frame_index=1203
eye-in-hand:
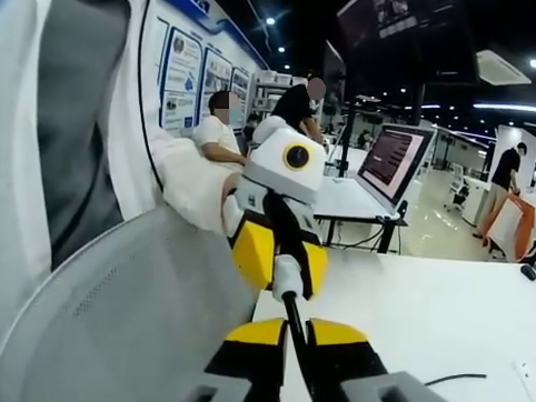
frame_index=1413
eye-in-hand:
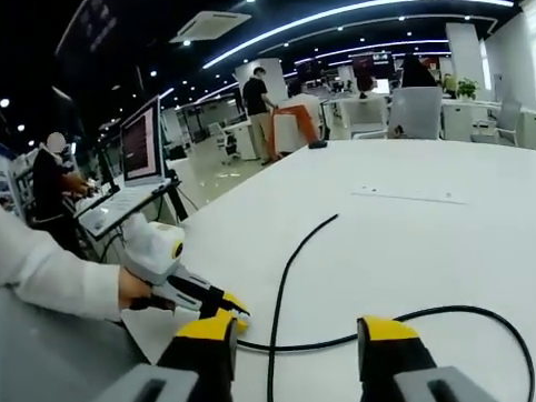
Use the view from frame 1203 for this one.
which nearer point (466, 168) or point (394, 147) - Point (394, 147)
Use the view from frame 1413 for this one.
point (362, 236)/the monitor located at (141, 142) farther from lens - The monitor located at (141, 142)
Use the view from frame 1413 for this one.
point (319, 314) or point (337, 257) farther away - Point (337, 257)
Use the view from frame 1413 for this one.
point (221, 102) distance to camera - 5210 millimeters
